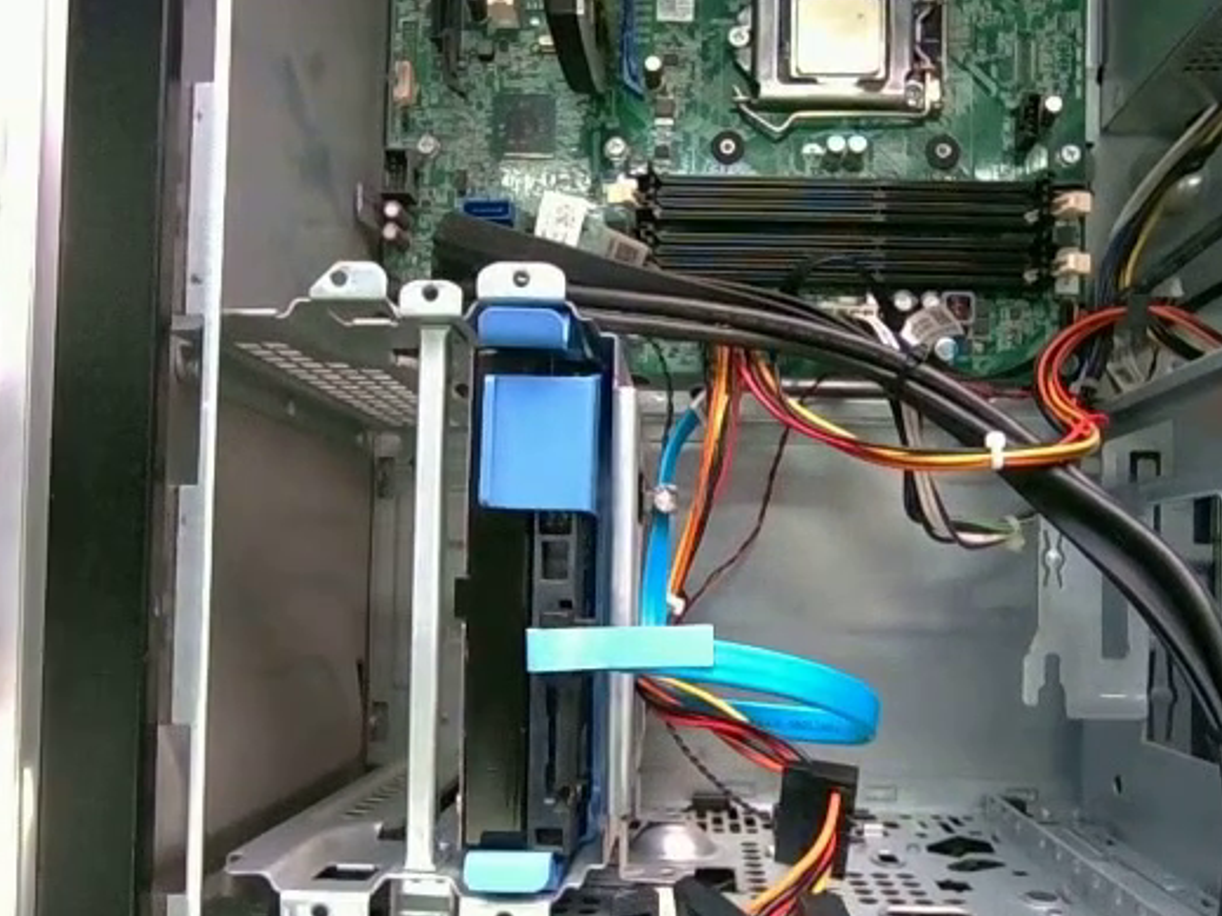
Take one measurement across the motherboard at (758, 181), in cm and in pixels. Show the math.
Physical span ~ 24.1 cm
Endpoints: (384, 181), (1081, 181)
Span in the image = 1081 - 384 = 697 px
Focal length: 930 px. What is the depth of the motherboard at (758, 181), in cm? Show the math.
Distance from the camera = focal length * physical span / span in the image = 930 * 24.1 / 697 = 32.2 cm
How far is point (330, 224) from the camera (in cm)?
28.5
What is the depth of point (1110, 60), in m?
0.325
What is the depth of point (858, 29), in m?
0.320
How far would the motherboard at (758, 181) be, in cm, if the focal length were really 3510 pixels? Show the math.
Distance from the camera = focal length * physical span / span in the image = 3510 * 24.1 / 697 = 121.4 cm
